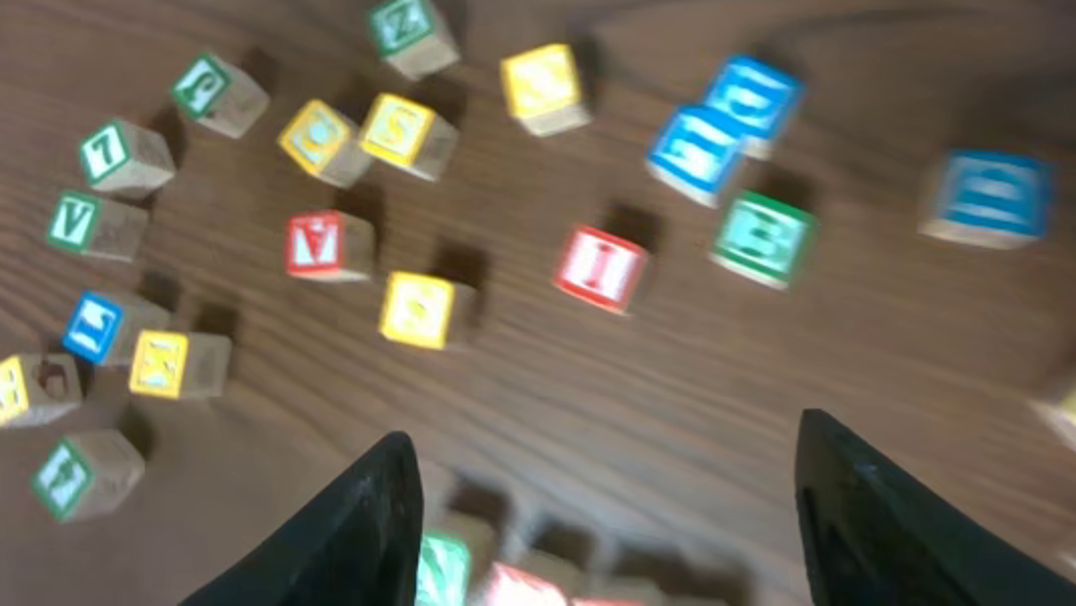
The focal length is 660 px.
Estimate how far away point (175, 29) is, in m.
0.396
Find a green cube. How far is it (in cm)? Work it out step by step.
Pixel: (767, 232)
Endpoints: (747, 276), (781, 201)
Size in the image = √((781 − 747)² + (276 − 201)²) = 82 px
Physical size ≈ 3.4 cm
Depth = focal length × physical size / size in the image = 660 × 3.4 / 82 = 27.4 cm
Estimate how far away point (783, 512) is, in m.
0.275
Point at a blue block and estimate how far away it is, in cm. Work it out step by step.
Pixel: (97, 315)
Endpoints: (81, 355), (105, 300)
Size in the image = √((105 − 81)² + (355 − 300)²) = 60 px
Physical size ≈ 3.1 cm
Depth = focal length × physical size / size in the image = 660 × 3.1 / 60 = 34.1 cm
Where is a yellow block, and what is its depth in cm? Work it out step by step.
Pixel: (540, 73)
Endpoints: (504, 91), (576, 71)
Size in the image = √((576 − 504)² + (91 − 71)²) = 75 px
Physical size ≈ 3.5 cm
Depth = focal length × physical size / size in the image = 660 × 3.5 / 75 = 30.8 cm
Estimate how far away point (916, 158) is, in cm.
28.7
